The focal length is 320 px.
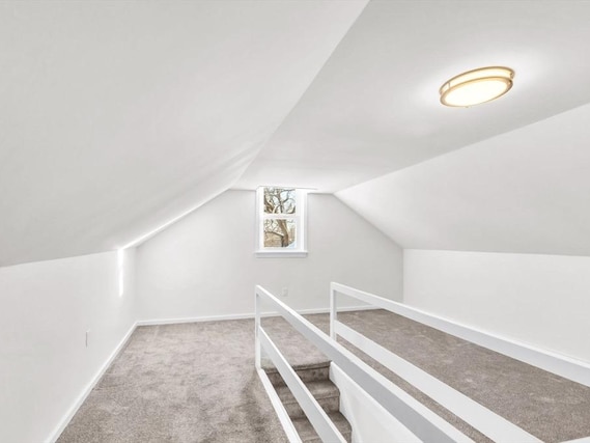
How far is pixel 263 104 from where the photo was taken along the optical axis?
124 centimetres

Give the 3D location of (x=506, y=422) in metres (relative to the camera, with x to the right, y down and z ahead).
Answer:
(0.83, 0.80, 1.32)

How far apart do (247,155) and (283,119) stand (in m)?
0.56

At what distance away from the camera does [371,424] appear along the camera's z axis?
7.53 feet

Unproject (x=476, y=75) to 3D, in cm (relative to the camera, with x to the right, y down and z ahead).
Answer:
(83, -67, 153)

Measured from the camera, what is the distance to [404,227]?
15.2ft

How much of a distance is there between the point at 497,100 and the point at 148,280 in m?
4.10

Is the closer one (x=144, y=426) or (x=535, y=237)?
(x=144, y=426)

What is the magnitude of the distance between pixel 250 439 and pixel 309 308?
3058 mm

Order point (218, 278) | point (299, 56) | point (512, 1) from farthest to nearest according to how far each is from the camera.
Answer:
point (218, 278) → point (512, 1) → point (299, 56)

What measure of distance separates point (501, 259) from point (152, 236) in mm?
4283

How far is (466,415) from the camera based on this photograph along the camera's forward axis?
4.96 feet

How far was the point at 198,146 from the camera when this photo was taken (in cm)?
127

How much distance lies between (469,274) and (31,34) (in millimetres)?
4782

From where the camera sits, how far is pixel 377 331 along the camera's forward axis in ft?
13.5

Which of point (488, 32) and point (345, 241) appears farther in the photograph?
point (345, 241)

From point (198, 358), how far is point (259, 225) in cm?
216

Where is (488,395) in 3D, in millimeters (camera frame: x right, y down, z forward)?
(1474, 1329, 2547)

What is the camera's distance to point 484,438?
2026 mm

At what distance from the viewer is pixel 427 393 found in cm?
176

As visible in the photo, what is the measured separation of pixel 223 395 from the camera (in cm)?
235

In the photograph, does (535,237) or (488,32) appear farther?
(535,237)

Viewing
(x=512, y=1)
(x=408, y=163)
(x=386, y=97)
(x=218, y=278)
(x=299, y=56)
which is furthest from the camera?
(x=218, y=278)
